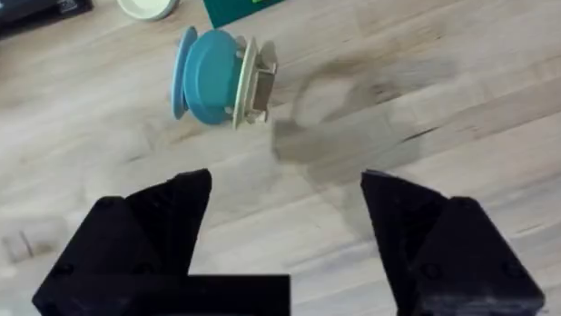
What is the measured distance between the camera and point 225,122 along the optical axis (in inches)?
18.73

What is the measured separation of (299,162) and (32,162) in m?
0.407

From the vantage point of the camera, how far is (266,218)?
48.2 centimetres

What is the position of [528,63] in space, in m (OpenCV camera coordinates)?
(0.325, -0.124, 0.429)

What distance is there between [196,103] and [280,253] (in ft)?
0.820

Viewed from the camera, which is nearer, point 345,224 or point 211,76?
point 211,76

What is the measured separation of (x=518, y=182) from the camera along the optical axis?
444 mm

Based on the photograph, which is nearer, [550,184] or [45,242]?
[550,184]

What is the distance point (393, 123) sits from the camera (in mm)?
453

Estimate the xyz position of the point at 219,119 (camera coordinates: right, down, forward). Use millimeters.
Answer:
(-73, -46, 399)

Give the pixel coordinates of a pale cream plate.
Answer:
(247,74)

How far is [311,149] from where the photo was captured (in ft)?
1.533

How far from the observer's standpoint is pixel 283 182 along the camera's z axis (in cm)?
47.5

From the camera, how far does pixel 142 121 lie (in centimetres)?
48.8

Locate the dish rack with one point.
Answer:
(261,85)

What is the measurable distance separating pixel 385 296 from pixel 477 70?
336 millimetres

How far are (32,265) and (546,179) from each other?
2.499 ft

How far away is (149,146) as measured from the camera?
0.490 metres

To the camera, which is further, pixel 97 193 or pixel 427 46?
pixel 97 193
